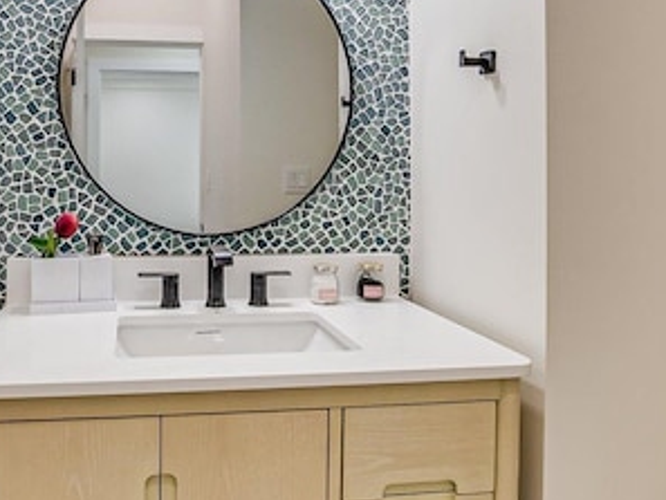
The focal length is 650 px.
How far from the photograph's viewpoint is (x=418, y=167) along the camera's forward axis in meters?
1.86

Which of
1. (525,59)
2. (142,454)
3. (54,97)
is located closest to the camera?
(142,454)

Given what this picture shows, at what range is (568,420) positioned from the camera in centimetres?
136

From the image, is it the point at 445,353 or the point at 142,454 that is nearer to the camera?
the point at 142,454

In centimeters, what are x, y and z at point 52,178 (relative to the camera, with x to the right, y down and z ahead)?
(-74, -19, 162)

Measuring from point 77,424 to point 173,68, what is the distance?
0.98m

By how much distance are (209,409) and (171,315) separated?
478mm

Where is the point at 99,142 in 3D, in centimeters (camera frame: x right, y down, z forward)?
(-62, -28, 163)

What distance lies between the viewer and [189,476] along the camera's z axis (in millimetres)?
1162

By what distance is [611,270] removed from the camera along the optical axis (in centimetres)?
136

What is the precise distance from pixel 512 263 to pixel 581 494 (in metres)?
0.44

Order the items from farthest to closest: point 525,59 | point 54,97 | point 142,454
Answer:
point 54,97 > point 525,59 > point 142,454

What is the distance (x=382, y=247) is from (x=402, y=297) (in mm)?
151

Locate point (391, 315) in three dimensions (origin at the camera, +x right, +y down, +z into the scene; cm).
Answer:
(13, 15, 169)

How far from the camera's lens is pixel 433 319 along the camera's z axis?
1643 mm

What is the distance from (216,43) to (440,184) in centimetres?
70

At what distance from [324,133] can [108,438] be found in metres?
1.02

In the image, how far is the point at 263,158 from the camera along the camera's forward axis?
69.8 inches

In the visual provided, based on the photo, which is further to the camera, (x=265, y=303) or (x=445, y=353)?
(x=265, y=303)

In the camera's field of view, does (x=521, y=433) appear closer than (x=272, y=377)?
No

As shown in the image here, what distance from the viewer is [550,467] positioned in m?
1.36

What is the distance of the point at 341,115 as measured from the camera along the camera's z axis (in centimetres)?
182

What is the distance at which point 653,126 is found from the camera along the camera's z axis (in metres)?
1.36
